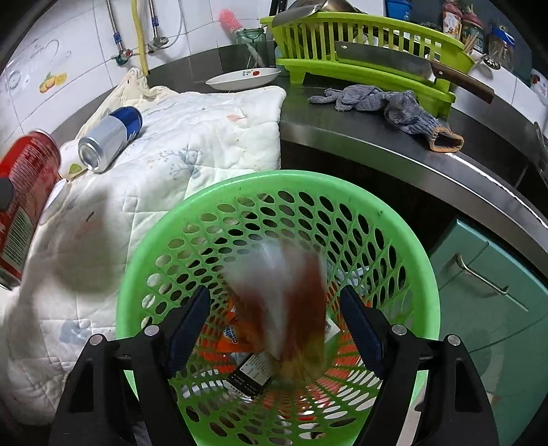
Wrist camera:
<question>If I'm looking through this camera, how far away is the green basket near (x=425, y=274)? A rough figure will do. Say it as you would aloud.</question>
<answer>One hundred thirty-four millimetres</answer>
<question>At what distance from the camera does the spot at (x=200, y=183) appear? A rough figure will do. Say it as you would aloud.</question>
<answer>Two hundred fifty-one millimetres</answer>
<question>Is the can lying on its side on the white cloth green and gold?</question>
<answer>No, it's blue and silver.</answer>
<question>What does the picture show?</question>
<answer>Two dark gripper fingers are over a round green basket holding a few items, with cans on a white quilted cloth and a dish rack on a dark counter nearby.</answer>
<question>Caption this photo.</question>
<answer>A robot gripper reaches over a perforated green basket beside a kitchen counter.</answer>
